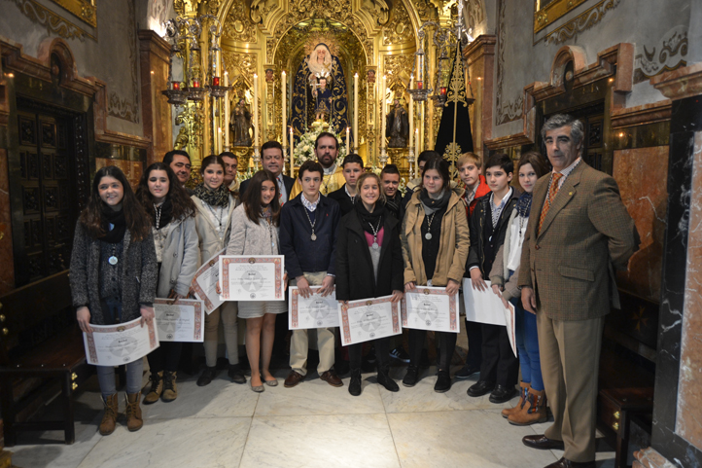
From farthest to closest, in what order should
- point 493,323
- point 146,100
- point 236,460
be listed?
point 146,100
point 493,323
point 236,460

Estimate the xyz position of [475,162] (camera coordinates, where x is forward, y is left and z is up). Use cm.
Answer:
(358, -93, 54)

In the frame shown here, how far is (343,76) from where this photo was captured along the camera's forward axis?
883 cm

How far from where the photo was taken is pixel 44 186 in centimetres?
390

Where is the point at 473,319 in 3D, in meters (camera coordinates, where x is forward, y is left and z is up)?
(3.33, -0.86, -0.60)

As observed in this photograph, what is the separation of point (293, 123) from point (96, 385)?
602 cm

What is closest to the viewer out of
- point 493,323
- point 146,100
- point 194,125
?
point 493,323

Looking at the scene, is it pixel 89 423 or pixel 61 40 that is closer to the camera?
pixel 89 423

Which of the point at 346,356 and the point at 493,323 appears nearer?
the point at 493,323

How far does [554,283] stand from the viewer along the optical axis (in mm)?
2424

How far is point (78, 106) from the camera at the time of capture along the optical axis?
14.0ft

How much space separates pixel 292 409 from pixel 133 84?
438cm

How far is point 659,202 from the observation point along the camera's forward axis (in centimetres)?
300

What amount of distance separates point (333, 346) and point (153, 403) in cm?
133

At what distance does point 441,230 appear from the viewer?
3416 millimetres

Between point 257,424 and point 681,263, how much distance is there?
8.22 feet

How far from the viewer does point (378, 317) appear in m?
3.37

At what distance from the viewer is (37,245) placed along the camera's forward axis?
12.3 ft

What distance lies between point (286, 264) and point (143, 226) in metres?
1.00

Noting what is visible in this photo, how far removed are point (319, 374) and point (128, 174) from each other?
10.9 ft

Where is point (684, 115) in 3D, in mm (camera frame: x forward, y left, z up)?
(2033, -1418, 504)

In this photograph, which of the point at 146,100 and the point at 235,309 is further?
the point at 146,100

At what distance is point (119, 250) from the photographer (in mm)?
2898
